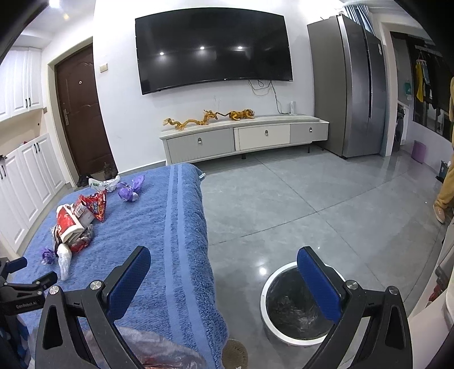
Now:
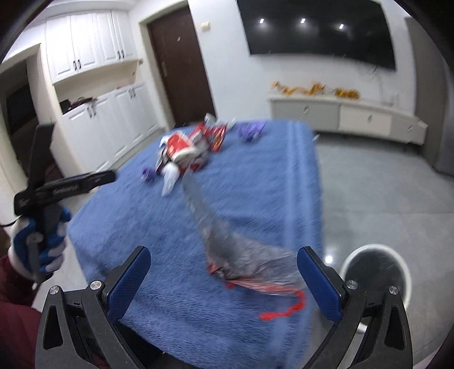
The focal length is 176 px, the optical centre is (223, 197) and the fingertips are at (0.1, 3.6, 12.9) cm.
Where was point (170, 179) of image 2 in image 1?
[63, 262]
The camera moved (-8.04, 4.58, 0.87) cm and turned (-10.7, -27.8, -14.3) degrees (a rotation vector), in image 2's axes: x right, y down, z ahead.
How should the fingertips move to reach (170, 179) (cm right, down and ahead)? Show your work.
Same point in image 1: (63, 262)
Lens distortion: too large to triangulate
Depth by eye ≈ 34.3 cm
Right of the camera ≈ -10.9 cm
Down from the camera ≈ -3.7 cm
From the fingertips = (right, down, depth) − fingertips = (-10.9, -3.7, 34.3) − (0.1, 3.6, 12.9) = (-11.0, -7.3, 21.4) cm
Between the fingers? no
